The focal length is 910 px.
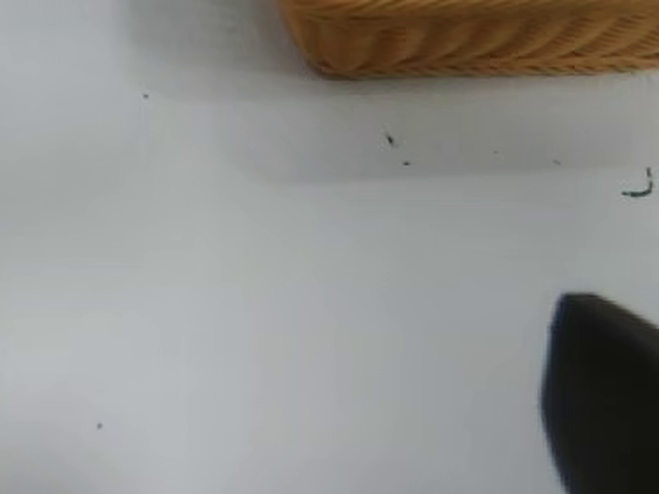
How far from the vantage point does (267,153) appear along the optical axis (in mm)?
369

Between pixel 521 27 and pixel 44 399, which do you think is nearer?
pixel 44 399

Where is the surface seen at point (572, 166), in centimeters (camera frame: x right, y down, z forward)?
(10.0, -3.4, 38.6)

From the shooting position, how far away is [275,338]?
1.073 ft

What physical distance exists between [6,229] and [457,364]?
0.17 metres

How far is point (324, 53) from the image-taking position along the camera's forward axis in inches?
14.51

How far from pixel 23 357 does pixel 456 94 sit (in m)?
0.21

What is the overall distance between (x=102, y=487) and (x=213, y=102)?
164 mm

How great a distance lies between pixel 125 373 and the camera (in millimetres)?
313

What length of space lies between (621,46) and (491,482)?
0.19 meters

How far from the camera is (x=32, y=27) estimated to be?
387 mm

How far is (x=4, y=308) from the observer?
0.32 metres

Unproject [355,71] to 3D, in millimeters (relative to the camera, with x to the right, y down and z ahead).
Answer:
(11, -75, 387)

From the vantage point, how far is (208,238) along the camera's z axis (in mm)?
345

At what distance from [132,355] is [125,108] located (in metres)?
0.11

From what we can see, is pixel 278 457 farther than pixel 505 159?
No

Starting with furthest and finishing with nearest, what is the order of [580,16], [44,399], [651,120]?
1. [651,120]
2. [580,16]
3. [44,399]

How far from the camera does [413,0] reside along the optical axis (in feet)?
1.05

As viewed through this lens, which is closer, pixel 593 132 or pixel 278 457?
pixel 278 457

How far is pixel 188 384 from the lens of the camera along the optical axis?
314 mm

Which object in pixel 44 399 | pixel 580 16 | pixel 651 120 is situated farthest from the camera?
pixel 651 120

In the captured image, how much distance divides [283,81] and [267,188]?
5.7cm

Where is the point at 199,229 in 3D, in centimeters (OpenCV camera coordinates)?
(-5.0, -0.7, 34.6)
